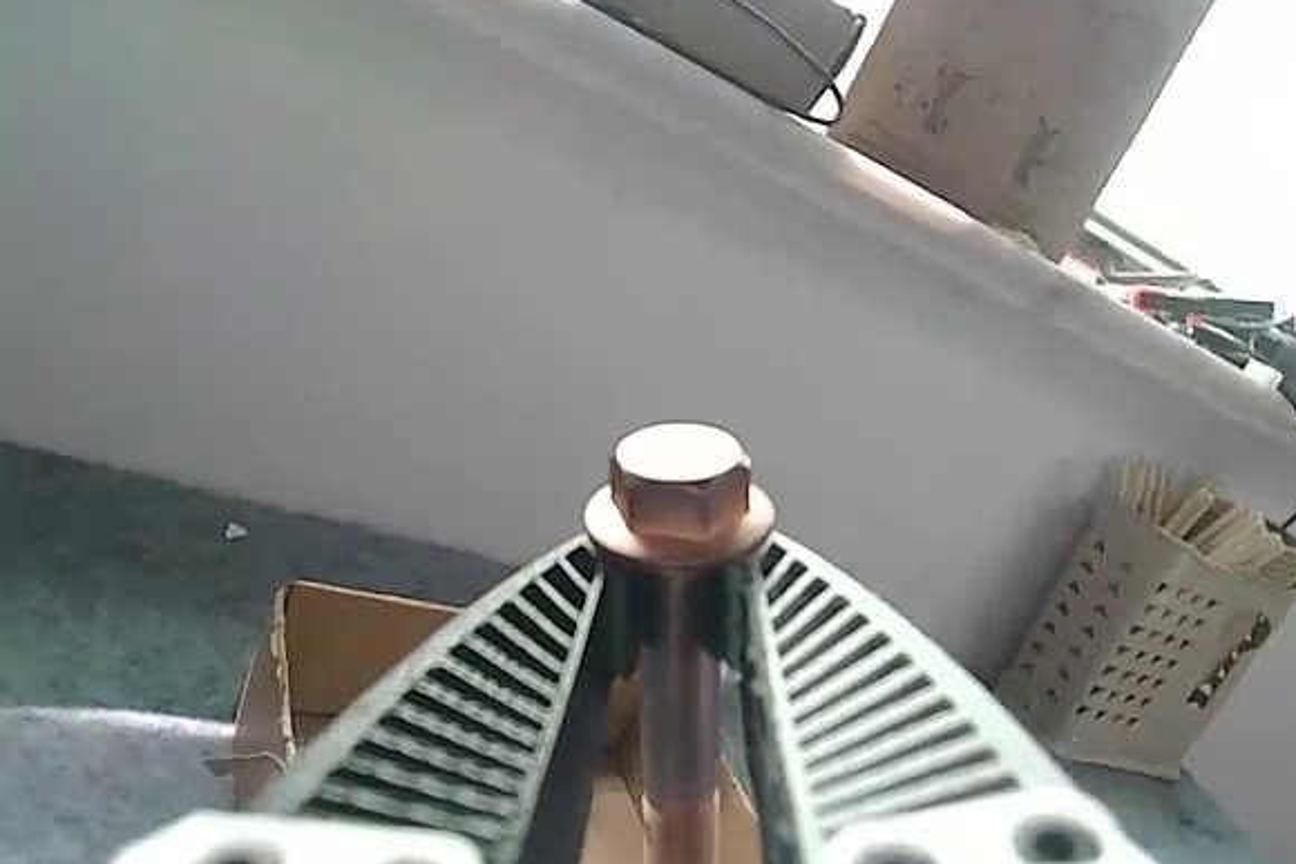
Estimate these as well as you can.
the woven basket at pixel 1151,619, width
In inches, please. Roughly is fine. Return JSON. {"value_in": 5}
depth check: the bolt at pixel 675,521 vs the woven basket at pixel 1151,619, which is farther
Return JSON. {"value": "woven basket"}
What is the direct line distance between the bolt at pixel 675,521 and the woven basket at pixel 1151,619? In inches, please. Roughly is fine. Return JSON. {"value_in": 23}
